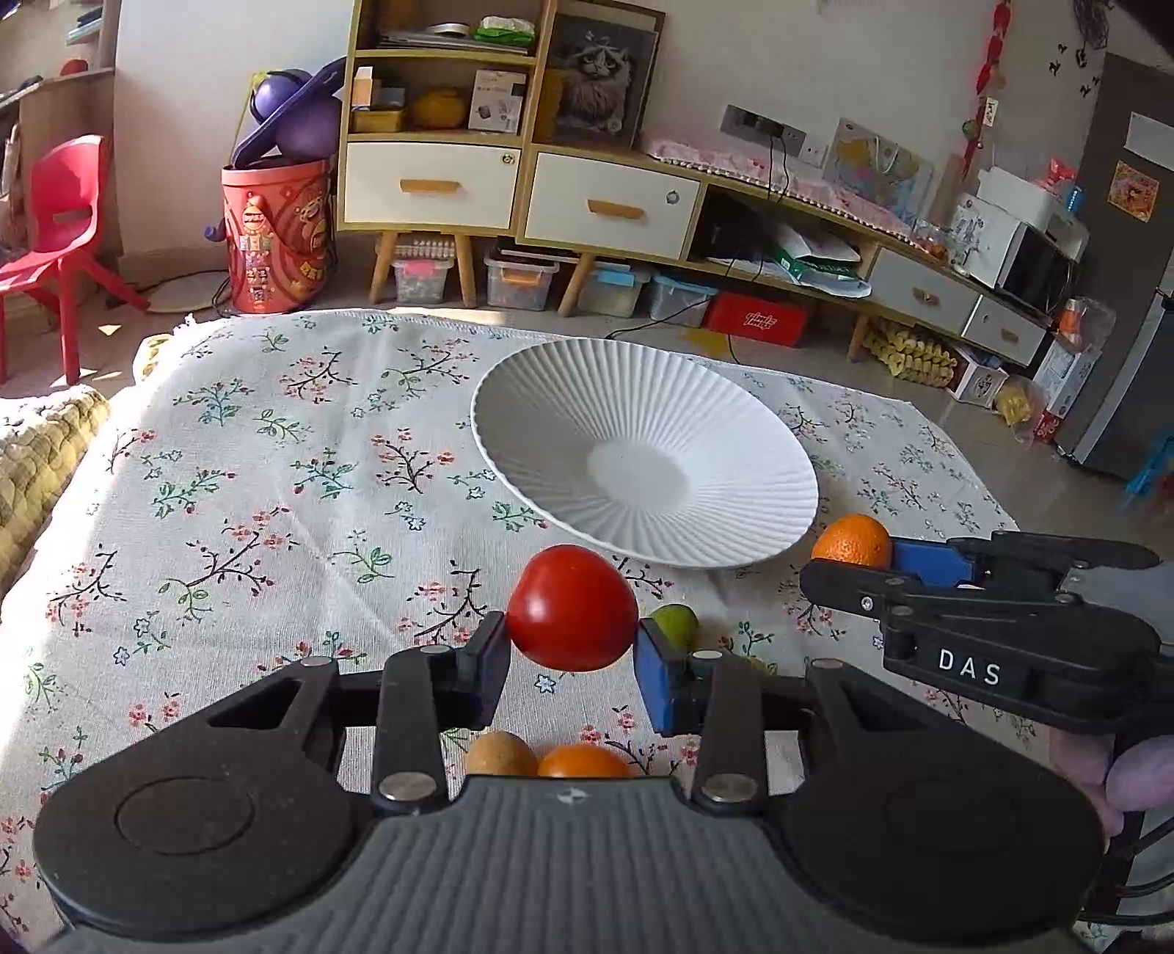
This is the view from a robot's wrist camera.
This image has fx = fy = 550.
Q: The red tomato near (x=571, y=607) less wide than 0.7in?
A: Nope
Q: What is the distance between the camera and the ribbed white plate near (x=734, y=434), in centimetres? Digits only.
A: 35.0
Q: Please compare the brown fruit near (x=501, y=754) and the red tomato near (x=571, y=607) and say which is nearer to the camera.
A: red tomato
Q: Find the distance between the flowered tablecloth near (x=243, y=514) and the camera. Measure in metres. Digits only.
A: 0.248
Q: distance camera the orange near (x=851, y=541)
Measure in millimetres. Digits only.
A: 187
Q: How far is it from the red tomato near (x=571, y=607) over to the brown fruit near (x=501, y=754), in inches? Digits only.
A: 3.1
